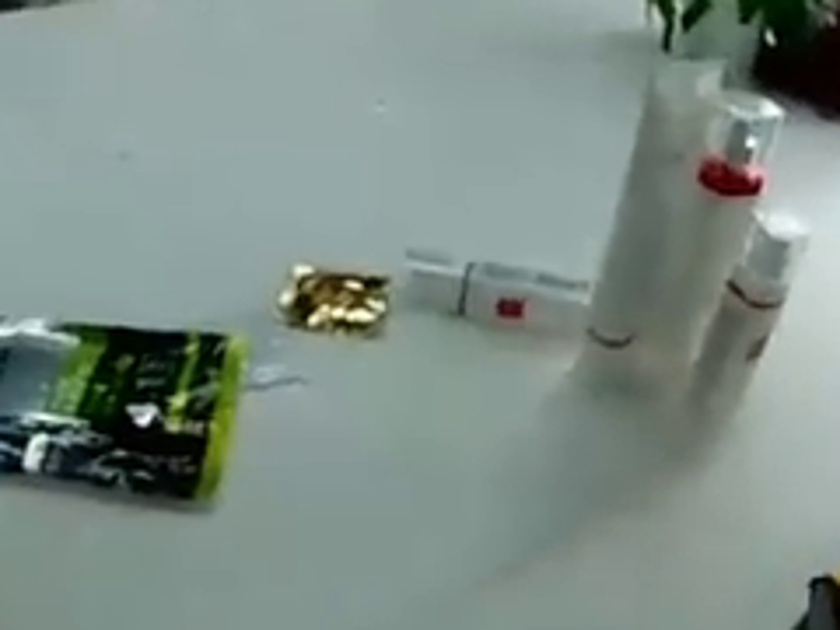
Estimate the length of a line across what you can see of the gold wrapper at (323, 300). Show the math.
True size ≈ 6.5 cm
Edge pixels: (282, 296), (386, 307)
Apparent size = √((386 - 282)² + (307 - 296)²) = 105 px
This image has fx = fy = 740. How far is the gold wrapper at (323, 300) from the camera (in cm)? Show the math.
Depth = focal length · true size / apparent size = 740 · 6.5 / 105 = 45.8 cm
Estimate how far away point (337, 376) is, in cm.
39.9
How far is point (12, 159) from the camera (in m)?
0.59
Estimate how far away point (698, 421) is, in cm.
38.4
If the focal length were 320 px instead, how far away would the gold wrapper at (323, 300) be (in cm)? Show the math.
Depth = focal length · true size / apparent size = 320 · 6.5 / 105 = 19.8 cm
